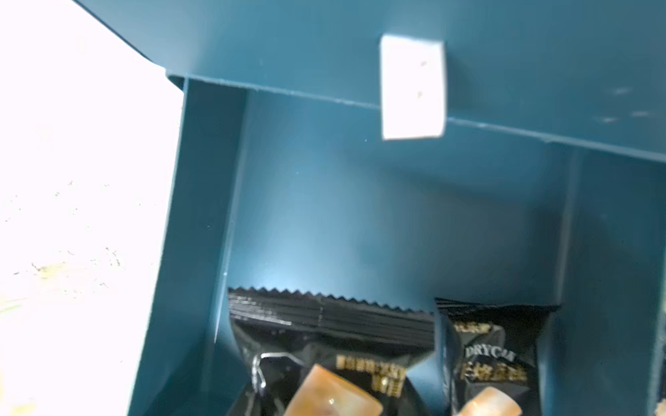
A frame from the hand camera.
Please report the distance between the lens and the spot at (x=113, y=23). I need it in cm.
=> 9.8 centimeters
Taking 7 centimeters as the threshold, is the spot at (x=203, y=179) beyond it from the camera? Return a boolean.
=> true
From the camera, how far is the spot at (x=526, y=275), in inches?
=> 6.7 inches
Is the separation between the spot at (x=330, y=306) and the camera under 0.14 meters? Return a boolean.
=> true
